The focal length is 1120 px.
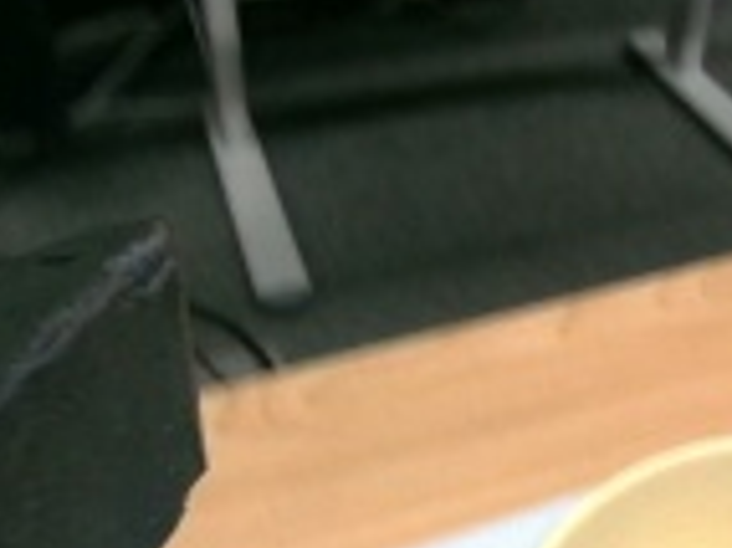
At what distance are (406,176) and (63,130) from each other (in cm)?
52.0

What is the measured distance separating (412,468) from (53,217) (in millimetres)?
1334

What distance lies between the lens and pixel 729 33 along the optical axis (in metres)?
1.970

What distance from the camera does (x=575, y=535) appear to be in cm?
20.4

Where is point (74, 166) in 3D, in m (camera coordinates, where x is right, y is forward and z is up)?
(-0.405, 1.702, 0.151)

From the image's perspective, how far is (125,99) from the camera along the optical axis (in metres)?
1.849

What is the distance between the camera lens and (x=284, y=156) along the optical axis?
5.569ft

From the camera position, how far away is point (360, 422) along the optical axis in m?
0.361

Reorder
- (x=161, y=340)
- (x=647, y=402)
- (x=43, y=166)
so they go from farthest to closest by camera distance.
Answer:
(x=43, y=166) > (x=647, y=402) > (x=161, y=340)

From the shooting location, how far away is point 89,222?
5.213ft

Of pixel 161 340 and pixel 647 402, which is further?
pixel 647 402

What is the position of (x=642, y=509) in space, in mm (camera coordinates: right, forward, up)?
(55, 213, -47)

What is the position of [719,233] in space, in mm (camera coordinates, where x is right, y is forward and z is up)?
(493, 1500, 59)

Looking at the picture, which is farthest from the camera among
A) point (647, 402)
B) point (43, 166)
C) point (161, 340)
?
point (43, 166)

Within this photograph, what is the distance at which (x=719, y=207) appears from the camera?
154.5 centimetres

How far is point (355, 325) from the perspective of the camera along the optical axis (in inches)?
54.26

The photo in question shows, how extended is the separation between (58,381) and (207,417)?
0.294m

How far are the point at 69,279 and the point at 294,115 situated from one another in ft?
5.645

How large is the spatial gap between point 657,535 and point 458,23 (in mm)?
1898

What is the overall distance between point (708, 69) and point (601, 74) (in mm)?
187

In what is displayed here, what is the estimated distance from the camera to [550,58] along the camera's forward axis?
1929 mm

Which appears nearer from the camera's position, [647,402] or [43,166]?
[647,402]
